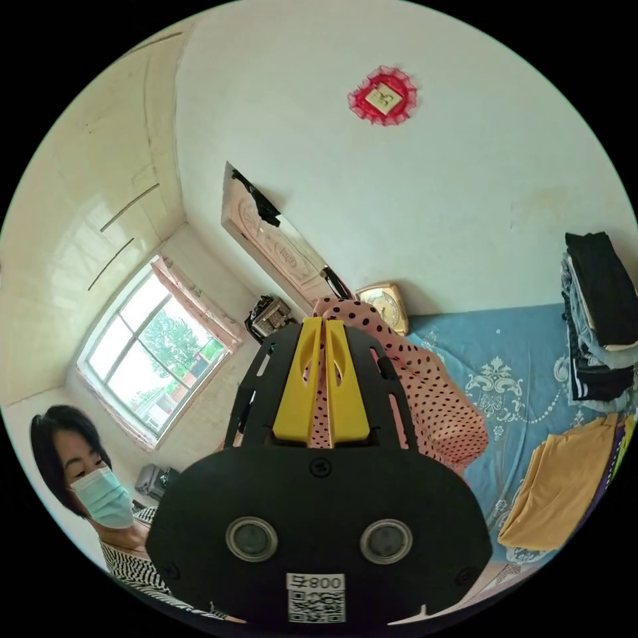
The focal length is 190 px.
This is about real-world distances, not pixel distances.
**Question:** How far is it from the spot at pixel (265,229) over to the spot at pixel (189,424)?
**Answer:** 11.8 feet

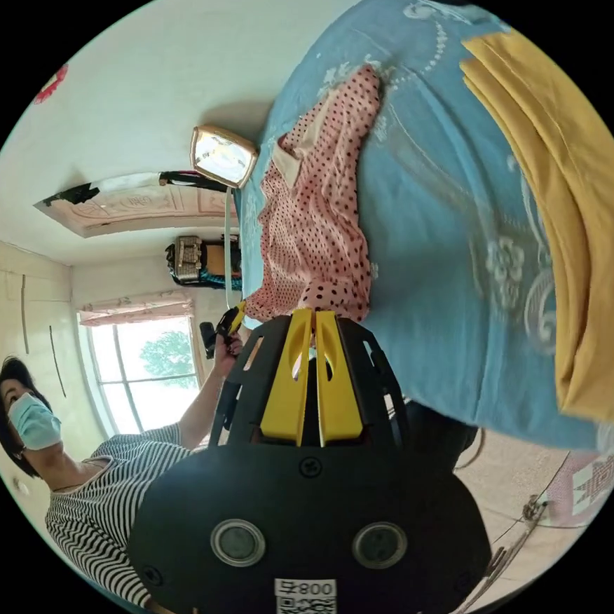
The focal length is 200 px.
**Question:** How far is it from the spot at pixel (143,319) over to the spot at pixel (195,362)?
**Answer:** 4.1 feet

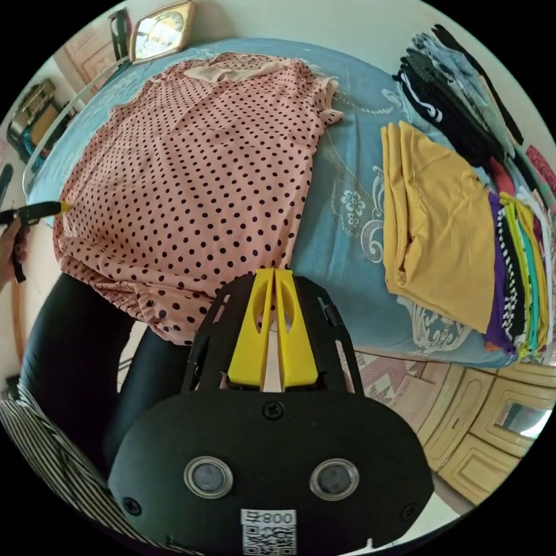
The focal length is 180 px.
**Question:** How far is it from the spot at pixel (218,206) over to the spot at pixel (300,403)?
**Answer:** 0.6 feet

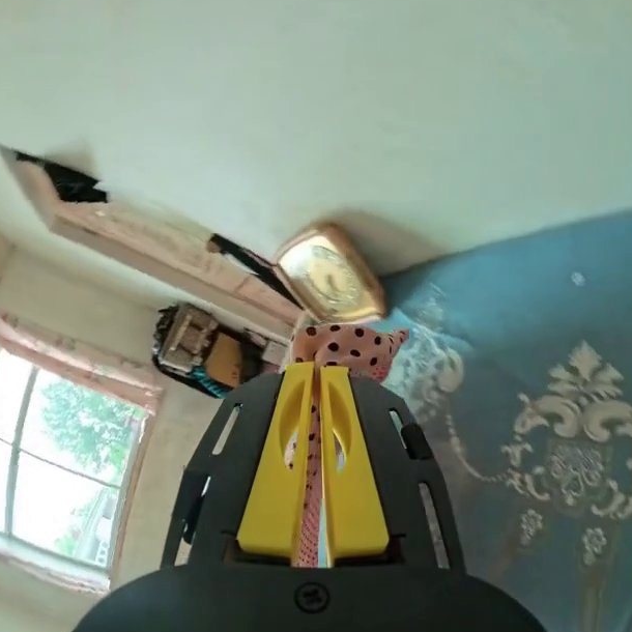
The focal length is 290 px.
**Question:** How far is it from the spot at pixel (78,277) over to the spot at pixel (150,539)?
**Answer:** 10.8 feet

